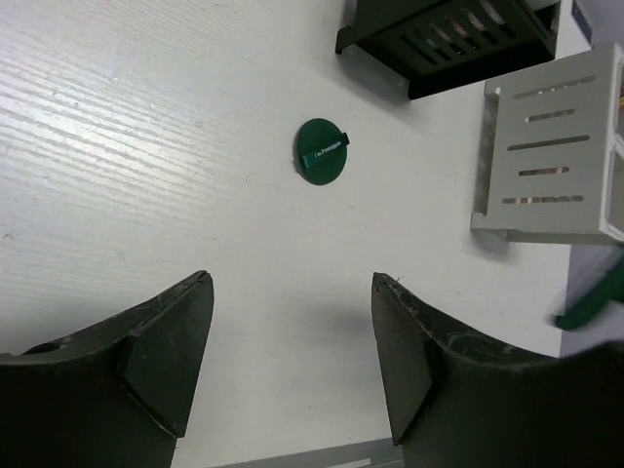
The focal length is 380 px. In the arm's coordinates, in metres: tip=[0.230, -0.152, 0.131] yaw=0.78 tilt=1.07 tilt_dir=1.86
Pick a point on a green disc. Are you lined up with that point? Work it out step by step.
Green disc: at (322, 141)
Where the gripper would land if lowered vertically: (173, 264)
Gap right in the picture ≈ 0.114 m
Gap up in the picture ≈ 0.093 m
Picture right, in the arm's axes = (cos(yaw), sin(yaw)) = (cos(0.78), sin(0.78)) = (0.711, 0.703)
Picture up, in the arm's axes = (-sin(yaw), cos(yaw)) = (-0.703, 0.711)
Move = gap right × picture right + gap up × picture up = 0.114 × (0.711, 0.703) + 0.093 × (-0.703, 0.711) = (0.016, 0.146) m
Goal = tip + move = (0.230, -0.152) + (0.016, 0.146) = (0.246, -0.006) m
Distance to move = √(0.016² + 0.146²) = 0.147 m
Lined up (within 0.02 m)? 0.147 ≥ 0.02, so no
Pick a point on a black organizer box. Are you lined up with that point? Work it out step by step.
Black organizer box: at (445, 44)
Where the gripper would land if lowered vertically: (173, 264)
Gap right in the picture ≈ 0.187 m
Gap up in the picture ≈ 0.171 m
Picture right, in the arm's axes = (cos(yaw), sin(yaw)) = (cos(0.78), sin(0.78)) = (0.711, 0.703)
Picture up, in the arm's axes = (-sin(yaw), cos(yaw)) = (-0.703, 0.711)
Move = gap right × picture right + gap up × picture up = 0.187 × (0.711, 0.703) + 0.171 × (-0.703, 0.711) = (0.013, 0.253) m
Goal = tip + move = (0.230, -0.152) + (0.013, 0.253) = (0.243, 0.101) m
Distance to move = √(0.013² + 0.253²) = 0.253 m
Lined up (within 0.02 m)? 0.253 ≥ 0.02, so no
